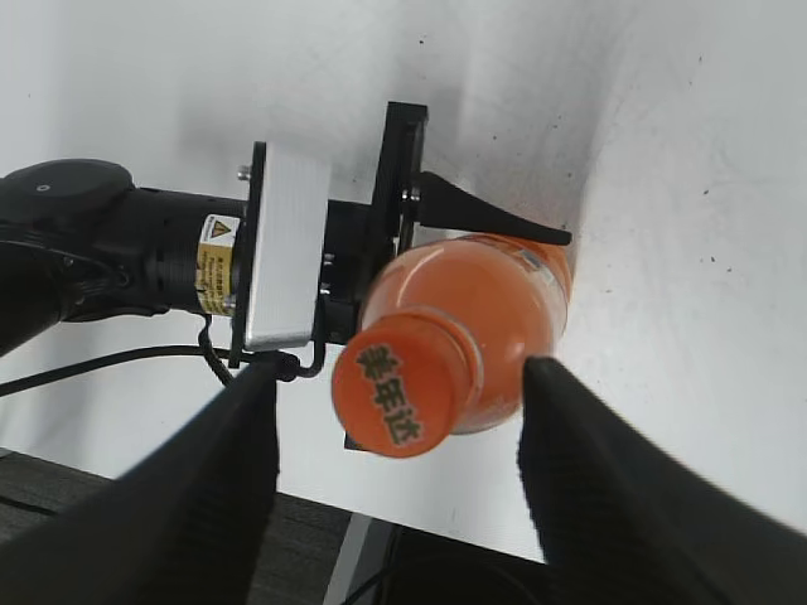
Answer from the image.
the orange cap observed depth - 132 mm
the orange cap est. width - 33 mm
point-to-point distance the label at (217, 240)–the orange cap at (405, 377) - 175 mm
